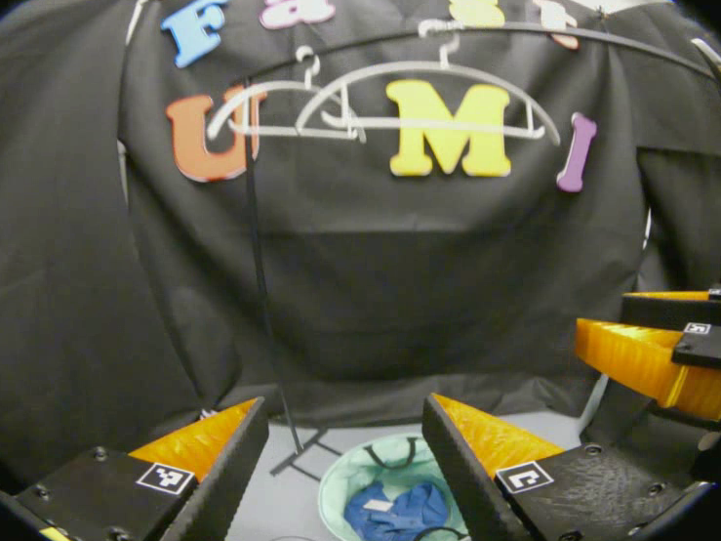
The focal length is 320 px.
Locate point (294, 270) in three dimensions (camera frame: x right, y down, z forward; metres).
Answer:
(-0.177, -0.001, 0.817)

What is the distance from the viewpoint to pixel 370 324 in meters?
0.878

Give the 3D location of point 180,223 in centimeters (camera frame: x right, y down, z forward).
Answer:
(-50.3, -15.1, 76.4)

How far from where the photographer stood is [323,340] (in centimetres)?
89.5

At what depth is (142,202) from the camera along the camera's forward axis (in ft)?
2.431

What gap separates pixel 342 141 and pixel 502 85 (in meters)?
0.483

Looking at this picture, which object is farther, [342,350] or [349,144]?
[342,350]

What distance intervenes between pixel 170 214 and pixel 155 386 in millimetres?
634

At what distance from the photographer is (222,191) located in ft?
2.467

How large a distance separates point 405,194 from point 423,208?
0.203 ft

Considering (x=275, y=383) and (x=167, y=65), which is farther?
(x=275, y=383)

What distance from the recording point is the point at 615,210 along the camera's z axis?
2.297 ft

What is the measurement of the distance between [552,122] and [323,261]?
0.788 metres

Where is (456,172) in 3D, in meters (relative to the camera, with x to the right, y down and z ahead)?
(0.247, -0.285, 0.739)

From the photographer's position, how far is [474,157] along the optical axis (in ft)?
2.324

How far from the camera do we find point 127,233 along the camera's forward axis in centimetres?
71.5

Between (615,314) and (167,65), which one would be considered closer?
(167,65)

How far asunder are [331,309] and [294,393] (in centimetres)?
38.7

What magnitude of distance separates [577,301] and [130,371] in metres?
1.442

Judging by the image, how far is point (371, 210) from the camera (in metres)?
0.768

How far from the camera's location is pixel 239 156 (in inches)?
28.66
